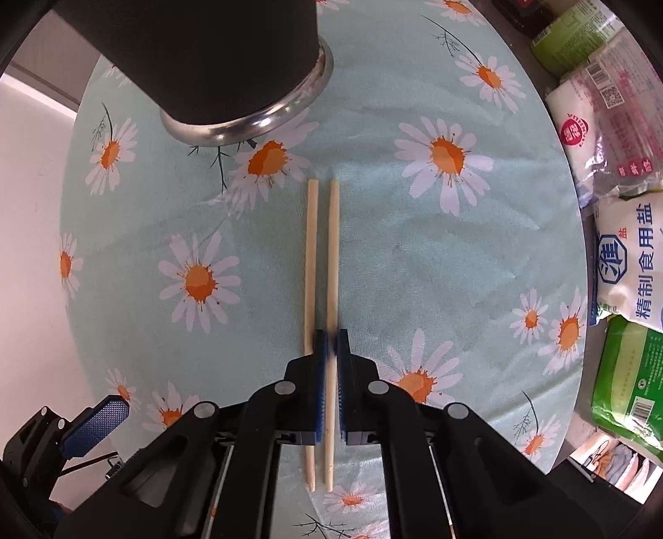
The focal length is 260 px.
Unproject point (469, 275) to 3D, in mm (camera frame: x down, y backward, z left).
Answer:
(3, -126, -75)

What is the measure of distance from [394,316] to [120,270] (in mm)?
164

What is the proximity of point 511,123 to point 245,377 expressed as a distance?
23.5 centimetres

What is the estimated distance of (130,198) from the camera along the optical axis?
12.0 cm

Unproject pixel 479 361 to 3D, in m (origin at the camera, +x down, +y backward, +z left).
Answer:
(0.053, -0.127, -0.087)

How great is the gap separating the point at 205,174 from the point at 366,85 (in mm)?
106

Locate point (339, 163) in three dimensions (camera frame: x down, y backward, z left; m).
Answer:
(-0.054, -0.123, -0.004)

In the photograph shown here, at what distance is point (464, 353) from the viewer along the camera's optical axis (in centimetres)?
12.6

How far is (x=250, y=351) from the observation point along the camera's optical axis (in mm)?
123

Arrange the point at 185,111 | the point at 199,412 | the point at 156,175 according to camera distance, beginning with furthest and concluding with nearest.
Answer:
the point at 156,175, the point at 185,111, the point at 199,412

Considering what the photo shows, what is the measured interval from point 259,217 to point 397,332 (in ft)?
0.295

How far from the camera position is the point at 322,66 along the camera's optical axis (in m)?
0.117

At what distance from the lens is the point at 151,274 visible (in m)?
0.121

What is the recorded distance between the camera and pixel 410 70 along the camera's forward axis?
0.123m

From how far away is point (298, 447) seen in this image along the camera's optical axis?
0.407ft

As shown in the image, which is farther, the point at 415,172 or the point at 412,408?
the point at 415,172

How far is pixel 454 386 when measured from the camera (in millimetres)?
127

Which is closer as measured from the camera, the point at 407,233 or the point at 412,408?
the point at 412,408

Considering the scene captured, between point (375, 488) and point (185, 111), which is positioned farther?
point (375, 488)

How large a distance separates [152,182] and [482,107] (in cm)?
21.5

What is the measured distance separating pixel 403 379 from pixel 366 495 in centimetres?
9.9

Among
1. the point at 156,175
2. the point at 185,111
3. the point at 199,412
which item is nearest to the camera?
the point at 199,412

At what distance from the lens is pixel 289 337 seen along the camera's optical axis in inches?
4.86
